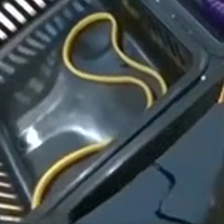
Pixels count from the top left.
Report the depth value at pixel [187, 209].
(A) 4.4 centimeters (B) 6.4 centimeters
(B) 6.4 centimeters
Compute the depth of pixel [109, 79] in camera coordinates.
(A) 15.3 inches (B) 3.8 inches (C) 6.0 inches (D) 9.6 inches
(D) 9.6 inches
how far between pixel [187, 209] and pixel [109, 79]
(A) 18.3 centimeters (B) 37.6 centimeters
(A) 18.3 centimeters
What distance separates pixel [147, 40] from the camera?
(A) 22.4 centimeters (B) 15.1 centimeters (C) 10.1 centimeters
(A) 22.4 centimeters
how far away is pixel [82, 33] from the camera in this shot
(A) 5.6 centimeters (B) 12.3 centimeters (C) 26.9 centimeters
(C) 26.9 centimeters
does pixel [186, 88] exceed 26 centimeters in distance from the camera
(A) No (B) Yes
(A) No
